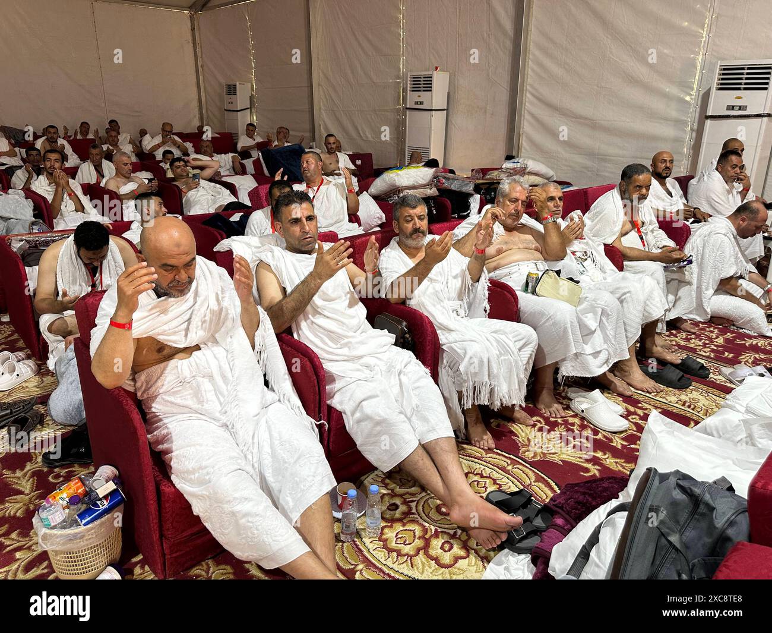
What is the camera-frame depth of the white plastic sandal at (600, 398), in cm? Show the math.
Edges: (566, 392), (626, 411)
Real size across the line of sight ~ 36.5 cm
Apparent size = sqrt((626 - 566)**2 + (411 - 392)**2) = 63 px
Focal length ~ 570 px
Distance from the camera = focal length * real size / apparent size = 570 * 36.5 / 63 = 330.2 cm
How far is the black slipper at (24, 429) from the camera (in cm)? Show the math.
Edges: (37, 408), (12, 449)
Real size across the line of sight ~ 24.9 cm
Apparent size = sqrt((37 - 12)**2 + (449 - 408)**2) = 48 px
Distance from the camera = focal length * real size / apparent size = 570 * 24.9 / 48 = 295.7 cm
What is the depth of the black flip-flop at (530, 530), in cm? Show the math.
Edges: (540, 503), (513, 552)
Real size across the line of sight ~ 22.0 cm
Apparent size = sqrt((540 - 513)**2 + (552 - 503)**2) = 56 px
Distance from the camera = focal length * real size / apparent size = 570 * 22.0 / 56 = 223.9 cm
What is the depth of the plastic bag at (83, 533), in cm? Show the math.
Edges: (35, 534), (122, 525)
Real size across the line of sight ~ 30.0 cm
Apparent size = sqrt((122 - 35)**2 + (534 - 525)**2) = 87 px
Distance from the camera = focal length * real size / apparent size = 570 * 30.0 / 87 = 196.6 cm
